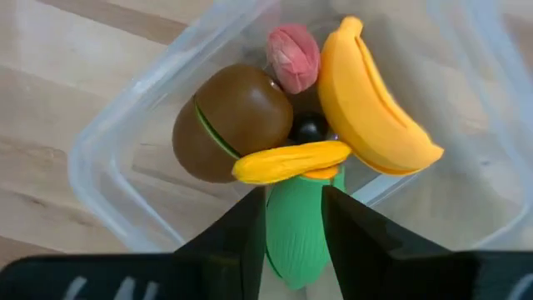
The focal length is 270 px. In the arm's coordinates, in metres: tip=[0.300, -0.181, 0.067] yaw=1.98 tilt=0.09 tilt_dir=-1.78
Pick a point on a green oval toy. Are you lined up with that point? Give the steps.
Green oval toy: at (296, 229)
Spot straight below the gripper: (297, 173)
Offset right in the image: about 0.001 m
Offset up in the image: about -0.034 m
Image right, in the arm's axes = (cos(yaw), sin(yaw)) = (cos(1.98), sin(1.98)) = (-0.398, 0.917)
Image up, in the arm's axes = (-sin(yaw), cos(yaw)) = (-0.917, -0.398)
Move = offset right * image right + offset up * image up = 0.001 * (-0.398, 0.917) + (-0.034) * (-0.917, -0.398) = (0.031, 0.014) m
Target = tip + move = (0.300, -0.181) + (0.031, 0.014) = (0.331, -0.167) m
Length of the move = sqrt(0.031^2 + 0.014^2) = 0.034 m
Lined up (within 0.02 m)? 0.034 >= 0.02, so no
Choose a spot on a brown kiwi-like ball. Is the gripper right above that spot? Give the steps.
Brown kiwi-like ball: at (229, 121)
Spot straight below the gripper: (297, 173)
Offset right in the image: about -0.033 m
Offset up in the image: about 0.025 m
Image right, in the arm's axes = (cos(yaw), sin(yaw)) = (cos(1.98), sin(1.98)) = (-0.398, 0.917)
Image up, in the arm's axes = (-sin(yaw), cos(yaw)) = (-0.917, -0.398)
Move = offset right * image right + offset up * image up = -0.033 * (-0.398, 0.917) + 0.025 * (-0.917, -0.398) = (-0.010, -0.040) m
Target = tip + move = (0.300, -0.181) + (-0.010, -0.040) = (0.290, -0.221) m
Length of the move = sqrt((-0.010)^2 + (-0.040)^2) = 0.041 m
Lined up (within 0.02 m)? 0.041 >= 0.02, so no
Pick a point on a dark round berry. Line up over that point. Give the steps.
Dark round berry: at (310, 127)
Spot straight below the gripper: (297, 173)
Offset right in the image: about 0.006 m
Offset up in the image: about 0.017 m
Image right, in the arm's axes = (cos(yaw), sin(yaw)) = (cos(1.98), sin(1.98)) = (-0.398, 0.917)
Image up, in the arm's axes = (-sin(yaw), cos(yaw)) = (-0.917, -0.398)
Move = offset right * image right + offset up * image up = 0.006 * (-0.398, 0.917) + 0.017 * (-0.917, -0.398) = (-0.018, -0.001) m
Target = tip + move = (0.300, -0.181) + (-0.018, -0.001) = (0.282, -0.182) m
Length of the move = sqrt((-0.018)^2 + (-0.001)^2) = 0.018 m
Lined up before moving (within 0.02 m)? 0.018 < 0.02, so yes
